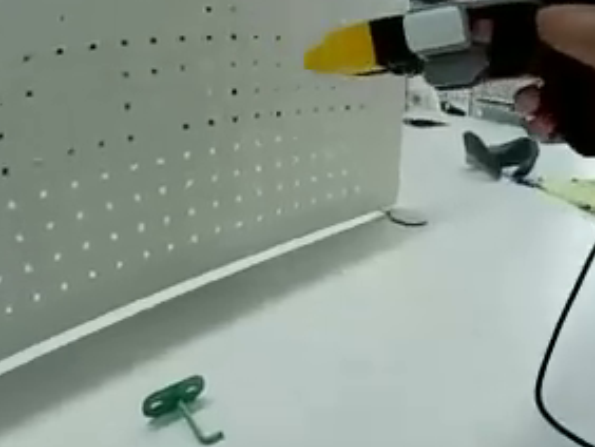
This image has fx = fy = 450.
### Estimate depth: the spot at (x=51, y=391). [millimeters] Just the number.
275

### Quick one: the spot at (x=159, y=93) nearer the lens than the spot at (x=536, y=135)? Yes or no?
no

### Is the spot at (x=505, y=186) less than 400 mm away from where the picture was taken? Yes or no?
no

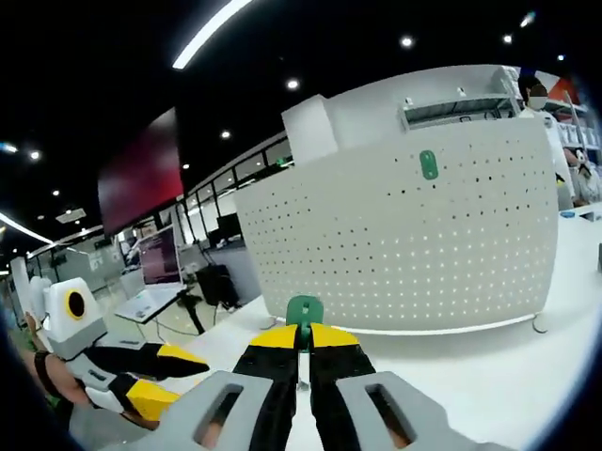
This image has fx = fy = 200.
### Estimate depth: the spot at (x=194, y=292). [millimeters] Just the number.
3242

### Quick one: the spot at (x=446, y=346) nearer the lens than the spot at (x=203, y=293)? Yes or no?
yes

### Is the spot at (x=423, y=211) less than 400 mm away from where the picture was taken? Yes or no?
yes

